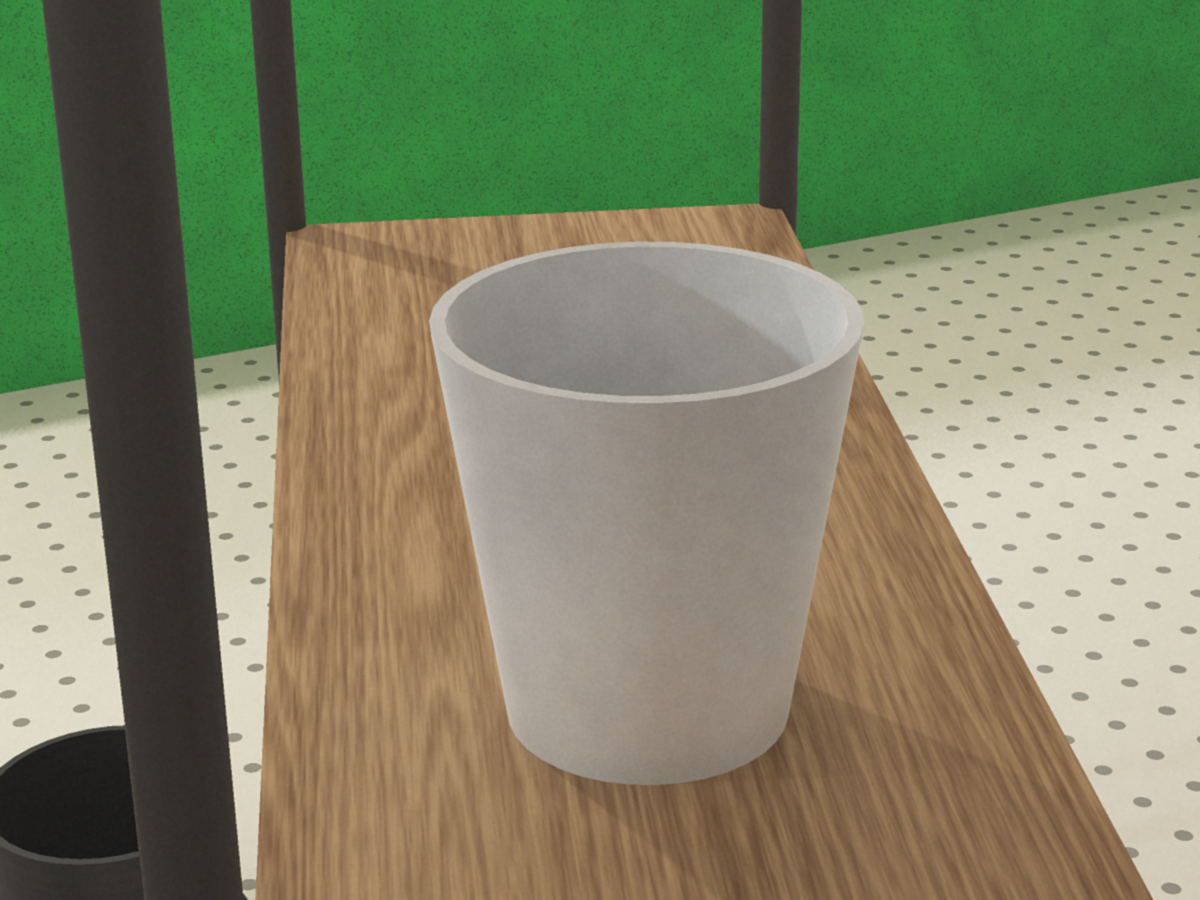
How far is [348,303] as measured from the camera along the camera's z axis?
0.690m

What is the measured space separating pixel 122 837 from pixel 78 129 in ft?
2.154

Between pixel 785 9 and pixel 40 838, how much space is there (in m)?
0.404

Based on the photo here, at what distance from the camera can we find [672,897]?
0.421 m

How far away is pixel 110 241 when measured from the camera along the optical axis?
0.851 feet

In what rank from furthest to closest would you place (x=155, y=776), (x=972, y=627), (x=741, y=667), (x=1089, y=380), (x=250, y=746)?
(x=1089, y=380) → (x=250, y=746) → (x=972, y=627) → (x=741, y=667) → (x=155, y=776)

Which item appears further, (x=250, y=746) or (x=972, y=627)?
(x=250, y=746)

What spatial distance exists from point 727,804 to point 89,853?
1.584ft

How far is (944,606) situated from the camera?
0.518 m

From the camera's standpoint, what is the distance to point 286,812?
1.468 ft

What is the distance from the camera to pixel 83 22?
0.249 meters

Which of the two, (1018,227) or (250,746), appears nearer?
(250,746)

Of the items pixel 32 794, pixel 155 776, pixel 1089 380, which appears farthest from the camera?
pixel 1089 380

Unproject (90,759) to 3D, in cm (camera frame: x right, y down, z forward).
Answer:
(-18.7, 11.4, 85.7)

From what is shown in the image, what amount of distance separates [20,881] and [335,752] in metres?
0.362

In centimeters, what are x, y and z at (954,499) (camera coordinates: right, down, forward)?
(18.3, 2.6, 120.8)

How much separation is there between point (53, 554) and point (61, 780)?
32.6 centimetres

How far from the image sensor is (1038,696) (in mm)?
483

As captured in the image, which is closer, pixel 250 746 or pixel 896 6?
pixel 250 746

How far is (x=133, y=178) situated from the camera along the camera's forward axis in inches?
10.11

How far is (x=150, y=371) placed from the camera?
0.875 ft

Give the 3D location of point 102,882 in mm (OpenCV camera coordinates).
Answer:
(-166, 145, 781)

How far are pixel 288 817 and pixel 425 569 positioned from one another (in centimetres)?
10.2
